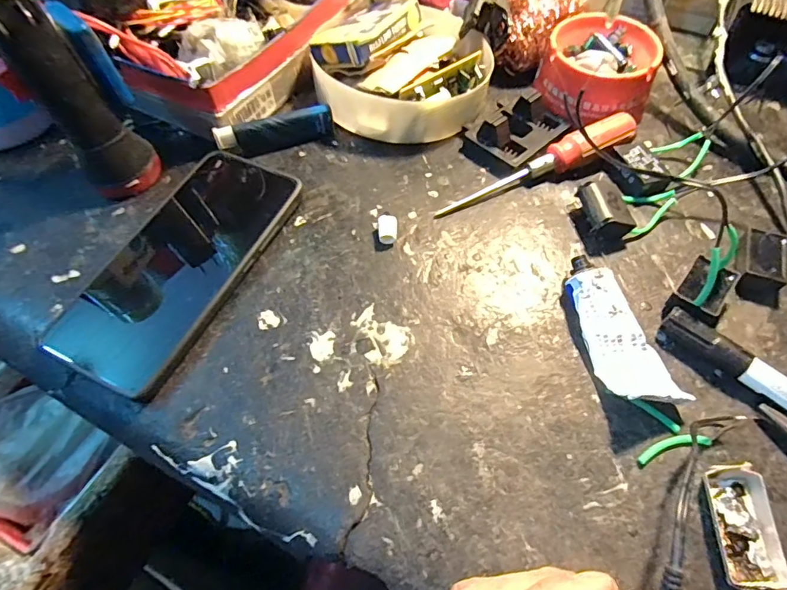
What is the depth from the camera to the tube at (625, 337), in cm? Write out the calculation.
Opposite edges: (576, 257), (673, 403)
True size across the view: about 9.6 cm
Size in the image = sqrt((673 - 576)^2 + (403 - 257)^2) = 175 px
Focal length: about 470 px
Depth = focal length * true size / size in the image = 470 * 9.6 / 175 = 25.8 cm
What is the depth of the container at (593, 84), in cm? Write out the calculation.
Opposite edges: (538, 67), (660, 67)
True size across the view: about 9.2 cm
Size in the image = 660 - 538 = 122 px
Depth = focal length * true size / size in the image = 470 * 9.2 / 122 = 35.4 cm
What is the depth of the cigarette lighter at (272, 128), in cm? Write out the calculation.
Opposite edges: (217, 145), (332, 121)
True size across the view: about 8.4 cm
Size in the image = sqrt((332 - 217)^2 + (145 - 121)^2) = 117 px
Depth = focal length * true size / size in the image = 470 * 8.4 / 117 = 33.7 cm
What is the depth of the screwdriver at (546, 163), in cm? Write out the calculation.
Opposite edges: (438, 217), (634, 119)
True size across the view: about 14.9 cm
Size in the image = sqrt((634 - 438)^2 + (217 - 119)^2) = 219 px
Depth = focal length * true size / size in the image = 470 * 14.9 / 219 = 32.0 cm
